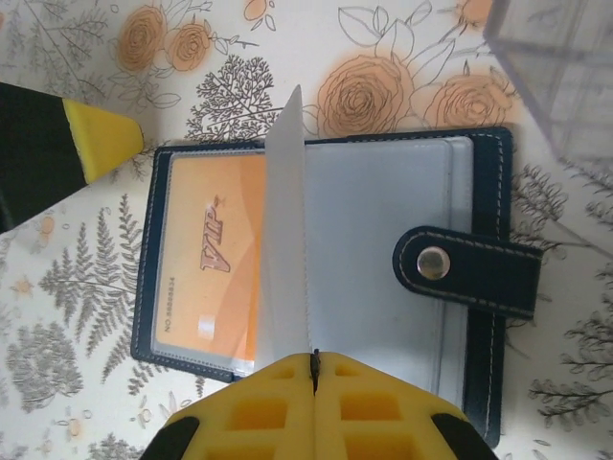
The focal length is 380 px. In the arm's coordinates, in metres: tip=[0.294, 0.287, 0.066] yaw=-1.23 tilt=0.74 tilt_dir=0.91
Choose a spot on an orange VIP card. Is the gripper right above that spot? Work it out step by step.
Orange VIP card: pixel (206, 254)
Going straight down, the gripper lands at: (371, 345)
Gap right in the image ≈ -0.076 m
Gap up in the image ≈ 0.038 m
Image right, in the arm's axes = (cos(yaw), sin(yaw)) = (cos(-1.23), sin(-1.23)) = (0.334, -0.942)
Image up, in the arm's axes = (-sin(yaw), cos(yaw)) = (0.942, 0.334)
Move = gap right × image right + gap up × image up = -0.076 × (0.334, -0.942) + 0.038 × (0.942, 0.334) = (0.010, 0.084) m
New position = tip + move = (0.294, 0.287) + (0.010, 0.084) = (0.304, 0.371) m
Length of the move = √(0.010² + 0.084²) = 0.085 m
Lined up (within 0.02 m)? 0.085 ≥ 0.02, so no
